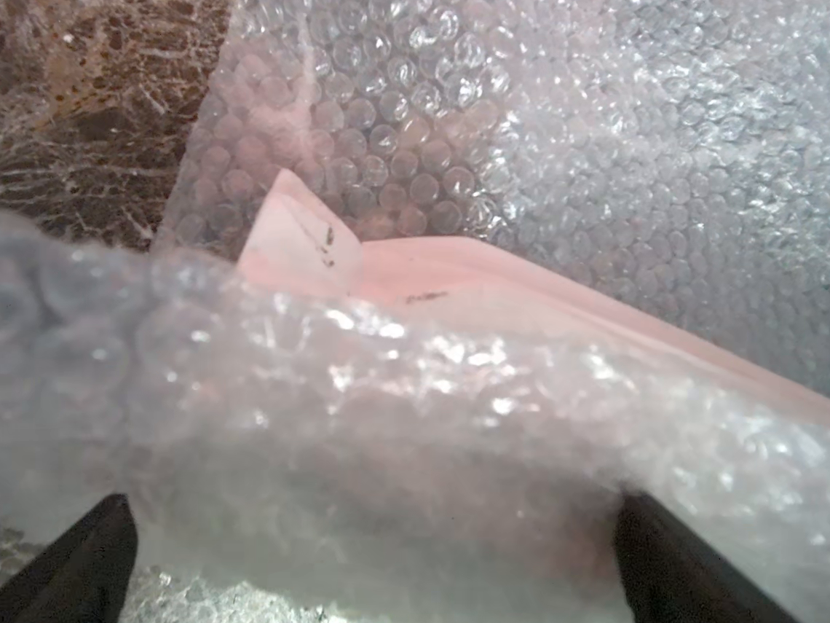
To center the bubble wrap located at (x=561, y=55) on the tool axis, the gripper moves 7.3 cm to the right and 6.3 cm up.
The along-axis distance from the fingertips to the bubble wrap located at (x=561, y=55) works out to 13.5 cm.
